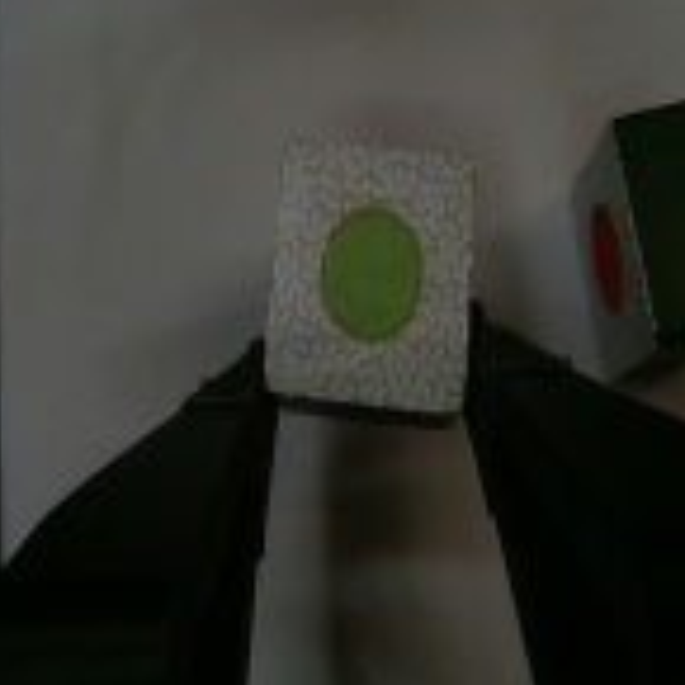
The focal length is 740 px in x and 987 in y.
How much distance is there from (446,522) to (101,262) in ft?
0.289

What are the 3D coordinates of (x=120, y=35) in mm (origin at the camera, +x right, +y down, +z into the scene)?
(-54, -56, 175)

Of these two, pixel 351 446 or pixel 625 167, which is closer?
pixel 625 167

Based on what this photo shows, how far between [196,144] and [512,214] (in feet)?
0.239

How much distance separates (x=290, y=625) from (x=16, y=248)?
9.0 centimetres

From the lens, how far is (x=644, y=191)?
0.413ft

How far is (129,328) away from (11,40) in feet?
0.211

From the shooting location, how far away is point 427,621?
0.506 ft

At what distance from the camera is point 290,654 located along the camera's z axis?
0.157 metres

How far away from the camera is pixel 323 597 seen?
6.18 inches

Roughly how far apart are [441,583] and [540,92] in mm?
82

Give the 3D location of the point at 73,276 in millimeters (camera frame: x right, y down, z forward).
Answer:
(-62, -11, 170)

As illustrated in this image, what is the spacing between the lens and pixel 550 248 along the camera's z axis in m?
0.158

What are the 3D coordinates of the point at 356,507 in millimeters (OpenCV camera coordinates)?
(3, 26, 158)

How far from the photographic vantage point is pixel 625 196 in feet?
0.416

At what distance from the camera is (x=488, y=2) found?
16.5 cm

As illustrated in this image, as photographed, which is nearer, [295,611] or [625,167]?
[625,167]

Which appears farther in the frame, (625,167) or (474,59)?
(474,59)

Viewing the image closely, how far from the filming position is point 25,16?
17.8 centimetres

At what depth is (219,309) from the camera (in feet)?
0.541

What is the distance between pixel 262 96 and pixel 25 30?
0.203 feet
